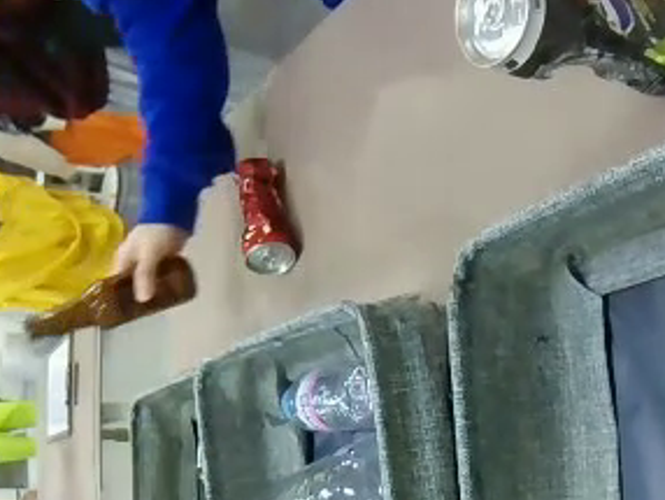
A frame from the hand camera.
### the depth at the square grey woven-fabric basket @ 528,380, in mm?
469

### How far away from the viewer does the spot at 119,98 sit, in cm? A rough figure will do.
250

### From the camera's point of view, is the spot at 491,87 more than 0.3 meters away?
yep

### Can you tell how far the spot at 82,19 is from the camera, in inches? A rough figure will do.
81

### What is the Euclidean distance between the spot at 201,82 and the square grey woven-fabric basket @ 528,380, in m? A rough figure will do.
0.51

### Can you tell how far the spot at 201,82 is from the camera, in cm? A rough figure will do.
84

